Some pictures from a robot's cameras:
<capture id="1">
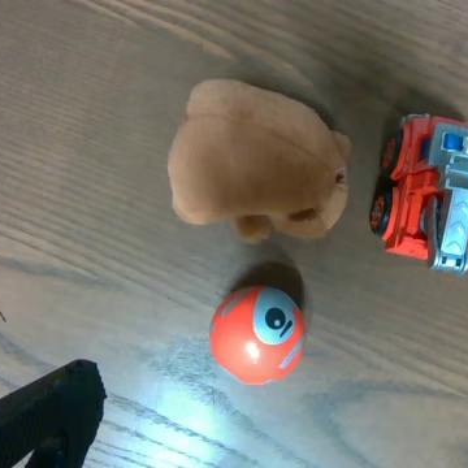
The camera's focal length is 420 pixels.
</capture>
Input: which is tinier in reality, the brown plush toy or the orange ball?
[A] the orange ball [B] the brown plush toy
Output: [A] the orange ball
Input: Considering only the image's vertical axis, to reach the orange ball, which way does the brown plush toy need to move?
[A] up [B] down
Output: [B] down
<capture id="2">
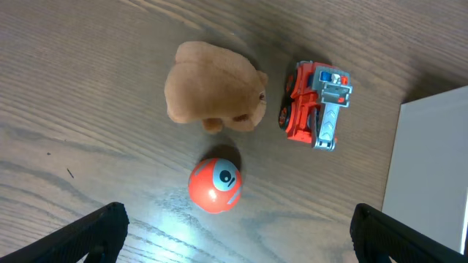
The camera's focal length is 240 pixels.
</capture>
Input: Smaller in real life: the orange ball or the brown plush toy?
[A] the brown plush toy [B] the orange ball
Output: [B] the orange ball
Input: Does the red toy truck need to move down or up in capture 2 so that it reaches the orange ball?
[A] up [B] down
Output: [B] down
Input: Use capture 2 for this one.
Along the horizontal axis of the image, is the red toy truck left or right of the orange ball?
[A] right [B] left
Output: [A] right
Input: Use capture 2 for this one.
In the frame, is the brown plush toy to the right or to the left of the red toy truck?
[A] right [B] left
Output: [B] left
